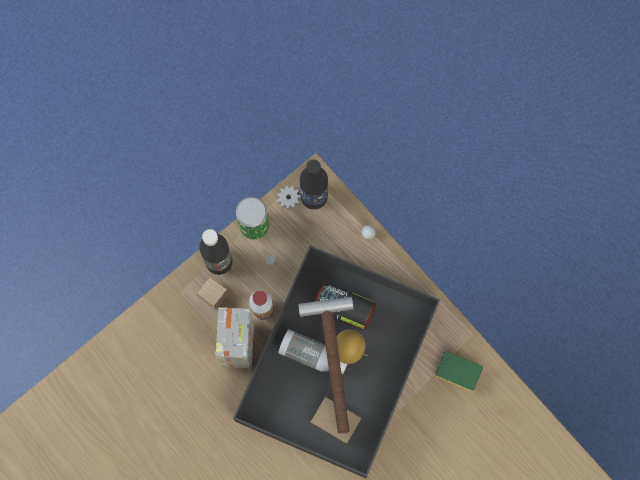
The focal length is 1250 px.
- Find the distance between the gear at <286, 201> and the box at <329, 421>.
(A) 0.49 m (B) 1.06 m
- (A) 0.49 m
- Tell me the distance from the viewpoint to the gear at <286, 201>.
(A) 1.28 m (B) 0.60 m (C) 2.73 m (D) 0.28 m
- (C) 2.73 m
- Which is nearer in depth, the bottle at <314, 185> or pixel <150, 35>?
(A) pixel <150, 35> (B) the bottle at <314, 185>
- (B) the bottle at <314, 185>
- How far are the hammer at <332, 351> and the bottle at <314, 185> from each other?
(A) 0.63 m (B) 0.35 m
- (B) 0.35 m
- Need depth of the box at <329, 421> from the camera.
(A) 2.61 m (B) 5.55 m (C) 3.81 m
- (A) 2.61 m
